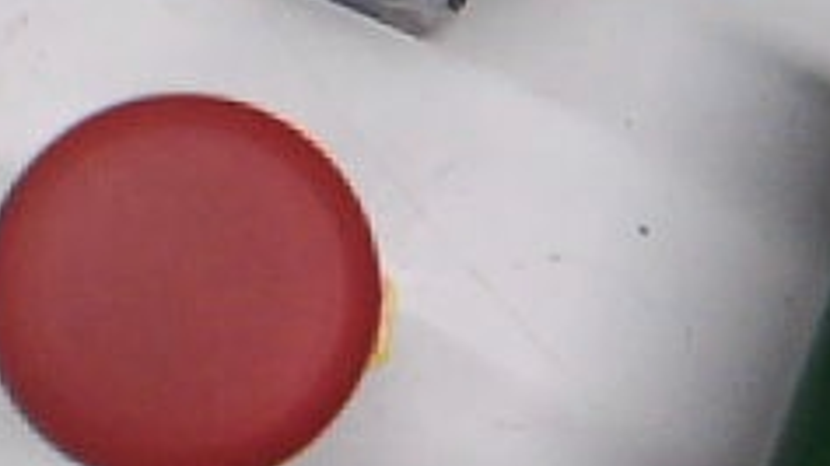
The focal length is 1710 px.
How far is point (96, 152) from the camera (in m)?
0.165
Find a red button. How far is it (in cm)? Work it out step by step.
Location: (183, 275)
Edge pixels: (42, 153), (320, 430)
Size in pixels = sqrt((320 - 42)**2 + (430 - 153)**2) = 392 px
Physical size ~ 3.8 cm
Distance from the camera = focal length * physical size / size in pixels = 1710 * 3.8 / 392 = 16.6 cm
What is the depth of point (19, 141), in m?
0.238
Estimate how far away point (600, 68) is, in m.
0.258
